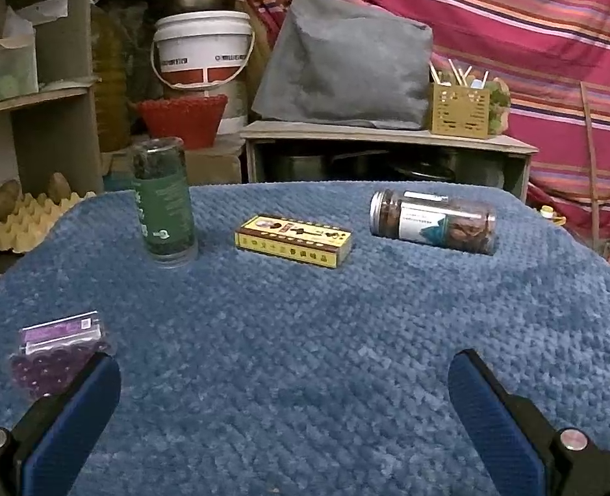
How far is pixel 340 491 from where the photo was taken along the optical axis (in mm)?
176

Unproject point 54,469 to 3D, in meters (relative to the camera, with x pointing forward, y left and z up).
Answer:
(0.062, 0.051, -0.047)

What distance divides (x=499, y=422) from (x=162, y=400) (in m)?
0.210

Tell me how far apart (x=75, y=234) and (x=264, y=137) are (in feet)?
1.845

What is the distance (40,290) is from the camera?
338 mm

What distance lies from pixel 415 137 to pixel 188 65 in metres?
0.635

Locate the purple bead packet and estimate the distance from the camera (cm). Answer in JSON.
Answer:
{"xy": [58, 350], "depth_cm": 25.2}

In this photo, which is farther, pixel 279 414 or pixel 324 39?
pixel 324 39

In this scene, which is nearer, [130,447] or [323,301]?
[130,447]

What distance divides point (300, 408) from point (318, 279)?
0.542ft

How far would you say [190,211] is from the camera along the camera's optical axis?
400 mm

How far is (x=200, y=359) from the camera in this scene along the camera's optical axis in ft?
0.881

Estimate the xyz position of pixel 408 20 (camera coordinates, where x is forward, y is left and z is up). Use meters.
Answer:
(0.897, -0.275, 0.585)

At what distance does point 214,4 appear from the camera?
3.237 ft

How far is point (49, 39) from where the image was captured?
696 millimetres

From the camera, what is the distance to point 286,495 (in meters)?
0.173

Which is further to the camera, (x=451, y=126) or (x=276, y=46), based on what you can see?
(x=276, y=46)

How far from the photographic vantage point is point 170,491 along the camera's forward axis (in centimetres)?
17.0
